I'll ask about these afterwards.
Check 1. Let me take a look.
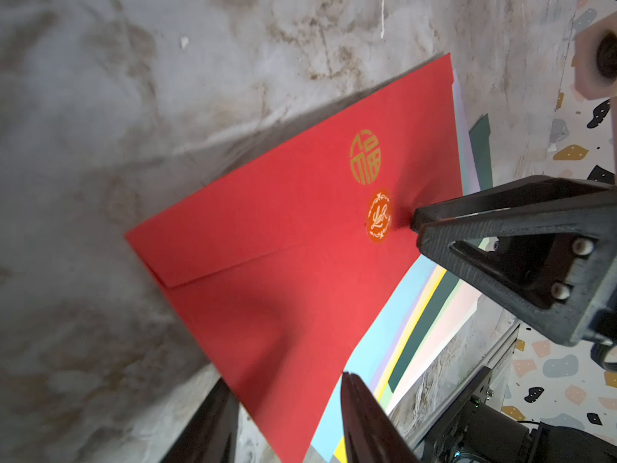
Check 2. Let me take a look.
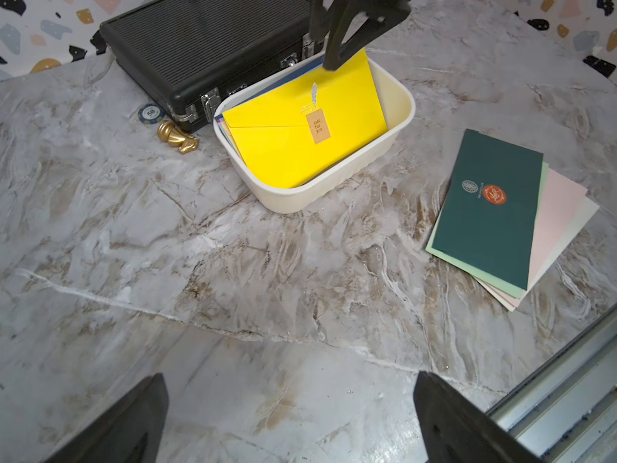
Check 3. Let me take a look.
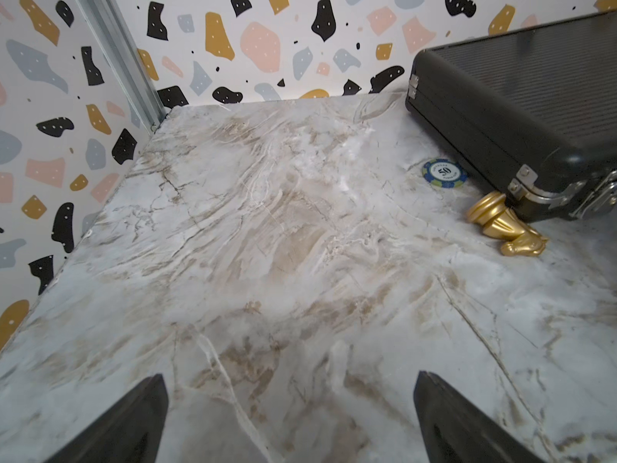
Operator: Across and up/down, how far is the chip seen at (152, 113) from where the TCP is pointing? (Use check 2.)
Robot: Left 211 millimetres, up 72 millimetres
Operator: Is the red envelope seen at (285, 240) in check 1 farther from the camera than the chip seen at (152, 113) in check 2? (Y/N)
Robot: N
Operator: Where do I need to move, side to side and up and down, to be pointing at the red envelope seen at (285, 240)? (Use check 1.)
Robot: Left 2 millimetres, up 39 millimetres
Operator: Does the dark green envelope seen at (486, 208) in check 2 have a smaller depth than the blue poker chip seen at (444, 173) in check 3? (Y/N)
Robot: N
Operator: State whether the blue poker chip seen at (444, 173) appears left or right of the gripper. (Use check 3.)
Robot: Right
